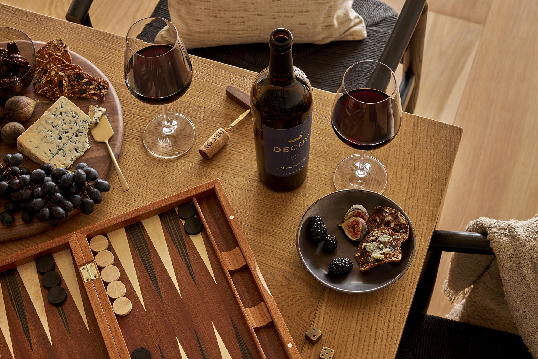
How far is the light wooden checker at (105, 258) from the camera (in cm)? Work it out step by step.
Opposite edges: (95, 261), (113, 255)
Actual size: about 3.4 cm
Size in pixels = sqrt((113 - 95)^2 + (261 - 255)^2) = 19 px
Focal length: about 430 px
Depth = focal length * actual size / size in pixels = 430 * 3.4 / 19 = 76.9 cm
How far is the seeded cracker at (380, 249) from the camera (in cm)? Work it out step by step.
Opposite edges: (354, 255), (400, 242)
Actual size: about 9.0 cm
Size in pixels = sqrt((400 - 354)^2 + (255 - 242)^2) = 48 px
Depth = focal length * actual size / size in pixels = 430 * 9.0 / 48 = 80.6 cm
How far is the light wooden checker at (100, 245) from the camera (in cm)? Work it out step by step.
Opposite edges: (89, 243), (108, 243)
Actual size: about 3.6 cm
Size in pixels = 108 - 89 = 19 px
Depth = focal length * actual size / size in pixels = 430 * 3.6 / 19 = 81.5 cm
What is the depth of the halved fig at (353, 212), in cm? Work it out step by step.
Opposite edges: (343, 217), (368, 217)
Actual size: about 4.8 cm
Size in pixels = 368 - 343 = 25 px
Depth = focal length * actual size / size in pixels = 430 * 4.8 / 25 = 82.6 cm
